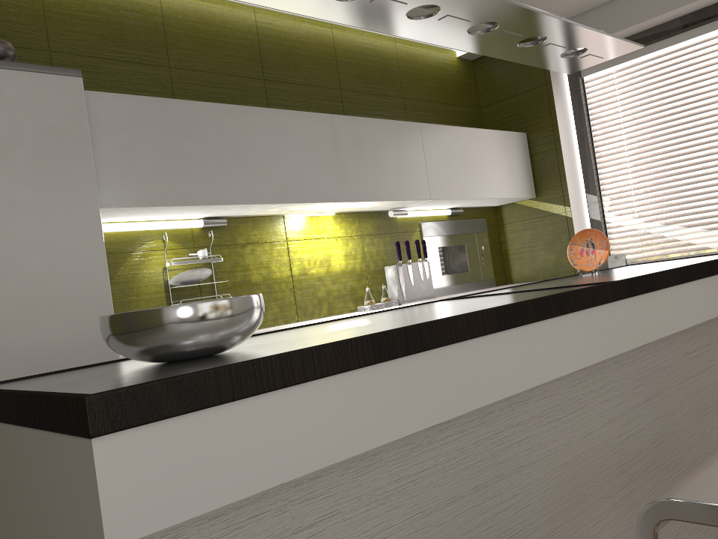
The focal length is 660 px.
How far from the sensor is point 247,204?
111 inches

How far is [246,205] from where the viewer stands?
9.28 feet

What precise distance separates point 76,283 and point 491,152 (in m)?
2.68

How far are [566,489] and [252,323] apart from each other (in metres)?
1.16

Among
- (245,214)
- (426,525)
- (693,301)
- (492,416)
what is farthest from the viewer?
(245,214)

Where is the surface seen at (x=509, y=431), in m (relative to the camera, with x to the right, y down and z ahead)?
(0.40, 0.43, 1.76)

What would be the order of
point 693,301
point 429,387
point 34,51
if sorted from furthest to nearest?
point 34,51 > point 693,301 > point 429,387

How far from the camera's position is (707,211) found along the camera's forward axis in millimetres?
3790

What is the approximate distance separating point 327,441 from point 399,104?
10.6 feet

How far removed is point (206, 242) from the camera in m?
3.04

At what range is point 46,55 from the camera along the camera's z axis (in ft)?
8.71

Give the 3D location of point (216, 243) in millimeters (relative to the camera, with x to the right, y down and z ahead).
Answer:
(-660, -121, 3078)

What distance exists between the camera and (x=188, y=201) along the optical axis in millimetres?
2632

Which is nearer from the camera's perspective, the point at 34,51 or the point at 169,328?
the point at 169,328

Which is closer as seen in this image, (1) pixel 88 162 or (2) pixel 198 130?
(1) pixel 88 162

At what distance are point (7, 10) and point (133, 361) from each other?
6.13 feet

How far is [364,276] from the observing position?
145 inches

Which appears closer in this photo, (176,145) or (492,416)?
(492,416)

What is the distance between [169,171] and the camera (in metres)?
2.59

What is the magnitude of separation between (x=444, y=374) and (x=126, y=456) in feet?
2.11

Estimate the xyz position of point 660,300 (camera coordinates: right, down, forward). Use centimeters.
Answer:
(91, 9, 201)

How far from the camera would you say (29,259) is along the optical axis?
2.09 meters

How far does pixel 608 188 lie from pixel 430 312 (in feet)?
9.66
